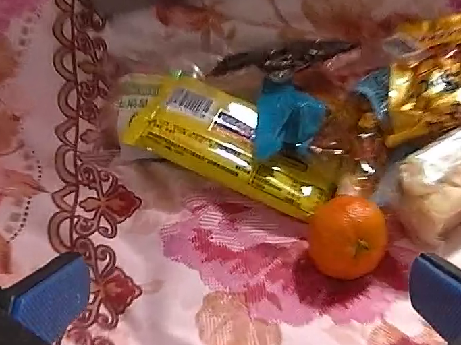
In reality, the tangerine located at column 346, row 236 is 0.037 m wide.
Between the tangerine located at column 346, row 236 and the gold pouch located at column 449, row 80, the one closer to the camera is the tangerine.
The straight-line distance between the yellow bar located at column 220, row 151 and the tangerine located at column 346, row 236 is 0.076 m.
